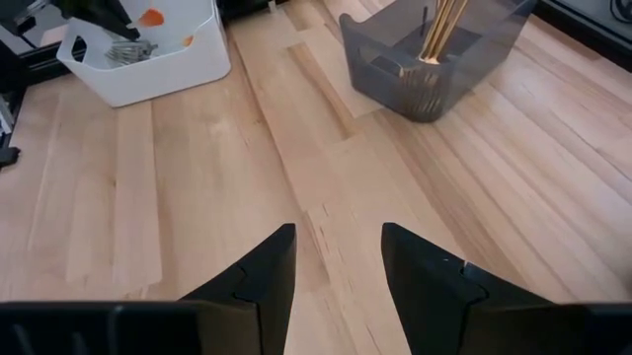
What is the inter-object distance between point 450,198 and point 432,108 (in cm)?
9.8

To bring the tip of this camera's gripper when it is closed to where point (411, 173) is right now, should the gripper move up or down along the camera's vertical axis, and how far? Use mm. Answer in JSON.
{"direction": "up", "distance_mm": 25}

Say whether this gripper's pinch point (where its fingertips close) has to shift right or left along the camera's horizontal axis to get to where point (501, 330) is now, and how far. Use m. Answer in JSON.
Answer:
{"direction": "right", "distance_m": 0.020}

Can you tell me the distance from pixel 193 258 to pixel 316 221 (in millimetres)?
117

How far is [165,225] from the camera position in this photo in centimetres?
31.5

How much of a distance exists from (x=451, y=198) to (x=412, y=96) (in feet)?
0.36

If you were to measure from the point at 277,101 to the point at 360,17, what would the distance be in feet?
0.67

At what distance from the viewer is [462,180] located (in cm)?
29.7

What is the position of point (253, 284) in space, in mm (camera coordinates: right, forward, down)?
(-12, 63, 21)

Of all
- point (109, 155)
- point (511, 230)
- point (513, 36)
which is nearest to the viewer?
point (511, 230)

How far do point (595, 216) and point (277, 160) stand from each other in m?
0.29

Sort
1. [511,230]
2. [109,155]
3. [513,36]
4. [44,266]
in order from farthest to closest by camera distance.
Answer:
[109,155]
[513,36]
[44,266]
[511,230]

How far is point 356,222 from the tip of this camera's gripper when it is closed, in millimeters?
183

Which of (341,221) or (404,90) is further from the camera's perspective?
(404,90)

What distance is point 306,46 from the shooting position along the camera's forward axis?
0.46m

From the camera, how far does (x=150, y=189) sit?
1.127 ft

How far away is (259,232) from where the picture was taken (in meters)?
0.30

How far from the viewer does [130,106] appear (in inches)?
17.06

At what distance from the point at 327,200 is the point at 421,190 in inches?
3.46

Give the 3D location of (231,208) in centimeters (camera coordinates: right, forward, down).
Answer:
(-8.1, 31.6, 2.9)

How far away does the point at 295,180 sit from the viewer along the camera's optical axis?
0.32 m

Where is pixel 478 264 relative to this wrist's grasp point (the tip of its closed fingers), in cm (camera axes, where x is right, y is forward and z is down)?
(12.0, 14.3, 4.9)

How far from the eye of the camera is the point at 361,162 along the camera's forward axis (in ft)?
1.07

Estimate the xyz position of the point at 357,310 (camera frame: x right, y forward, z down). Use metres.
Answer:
(0.034, 0.246, 0.101)

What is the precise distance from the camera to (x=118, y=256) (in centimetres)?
30.2

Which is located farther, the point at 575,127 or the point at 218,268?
the point at 575,127

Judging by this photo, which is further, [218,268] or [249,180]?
[249,180]
